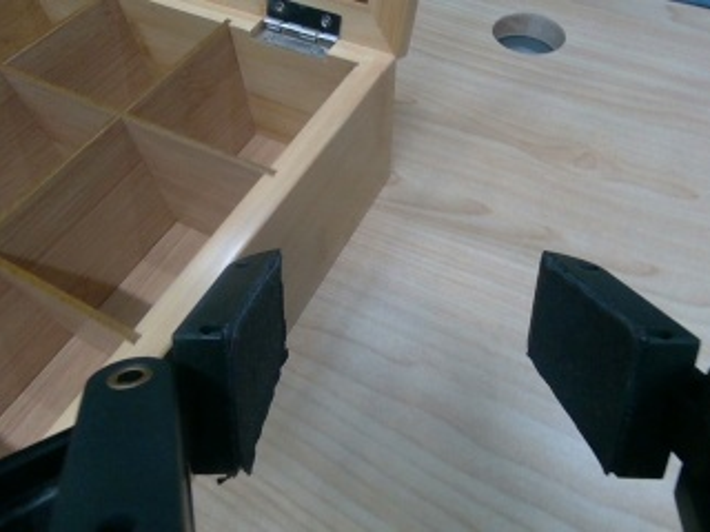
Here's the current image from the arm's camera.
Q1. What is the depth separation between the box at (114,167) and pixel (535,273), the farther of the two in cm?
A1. 3

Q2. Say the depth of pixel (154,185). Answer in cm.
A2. 22

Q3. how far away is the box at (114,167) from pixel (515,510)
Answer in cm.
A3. 20

